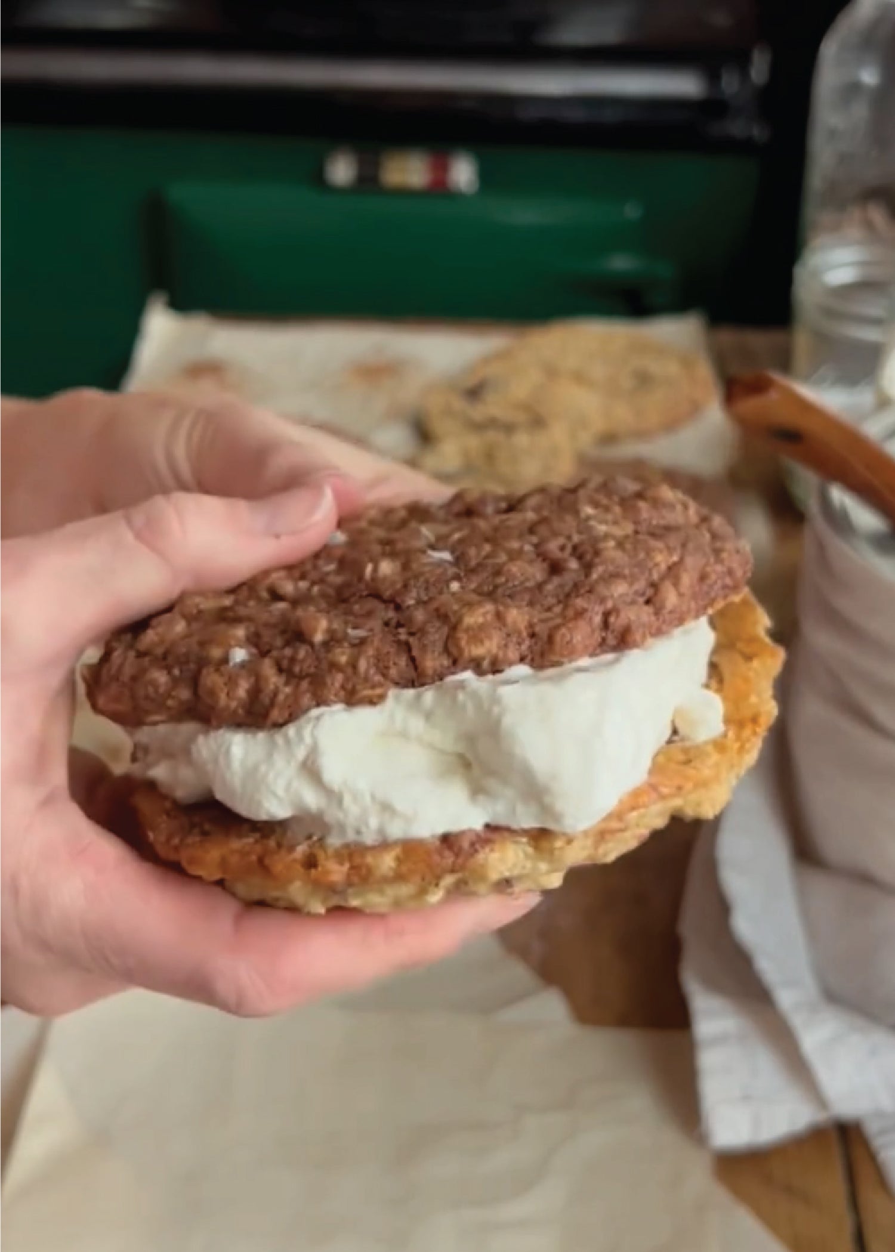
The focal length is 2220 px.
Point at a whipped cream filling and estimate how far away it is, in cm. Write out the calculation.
Pixel: (457, 749)
Endpoints: (161, 789), (722, 709)
Apparent span = √((722 − 161)² + (789 − 709)²) = 567 px
True span ≈ 8.8 cm
Depth = focal length × true span ÷ apparent span = 2220 × 8.8 ÷ 567 = 34.5 cm
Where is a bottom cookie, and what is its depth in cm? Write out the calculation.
Pixel: (482, 849)
Endpoints: (192, 874), (768, 729)
Apparent span = √((768 − 192)² + (874 − 729)²) = 594 px
True span ≈ 9.5 cm
Depth = focal length × true span ÷ apparent span = 2220 × 9.5 ÷ 594 = 35.5 cm
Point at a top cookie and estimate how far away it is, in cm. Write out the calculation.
Pixel: (427, 602)
Endpoints: (86, 683), (733, 532)
Apparent span = √((733 − 86)² + (683 − 532)²) = 664 px
True span ≈ 10.7 cm
Depth = focal length × true span ÷ apparent span = 2220 × 10.7 ÷ 664 = 35.8 cm
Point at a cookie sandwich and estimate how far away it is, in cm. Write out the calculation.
Pixel: (447, 698)
Endpoints: (132, 773), (762, 627)
Apparent span = √((762 − 132)² + (773 − 627)²) = 647 px
True span ≈ 10.3 cm
Depth = focal length × true span ÷ apparent span = 2220 × 10.3 ÷ 647 = 35.3 cm
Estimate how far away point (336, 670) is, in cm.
34.6
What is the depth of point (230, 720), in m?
0.351
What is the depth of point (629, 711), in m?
0.347
